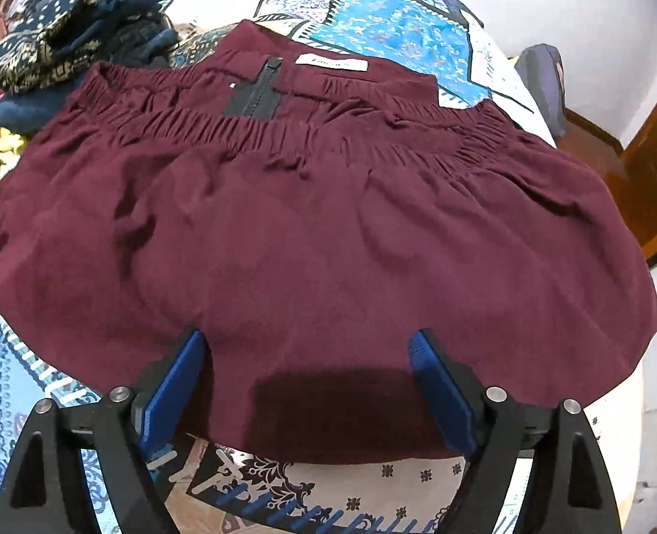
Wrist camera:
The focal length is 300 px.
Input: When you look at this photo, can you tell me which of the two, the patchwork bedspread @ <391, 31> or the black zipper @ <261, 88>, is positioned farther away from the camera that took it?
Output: patchwork bedspread
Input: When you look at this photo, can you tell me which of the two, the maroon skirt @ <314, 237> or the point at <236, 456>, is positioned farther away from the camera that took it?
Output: maroon skirt @ <314, 237>
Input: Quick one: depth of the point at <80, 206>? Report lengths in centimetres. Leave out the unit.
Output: 11.8
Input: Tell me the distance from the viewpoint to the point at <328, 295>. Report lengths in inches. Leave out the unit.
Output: 4.5
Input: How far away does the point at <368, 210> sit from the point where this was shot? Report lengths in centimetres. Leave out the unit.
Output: 13.6
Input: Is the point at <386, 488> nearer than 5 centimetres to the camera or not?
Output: Nope
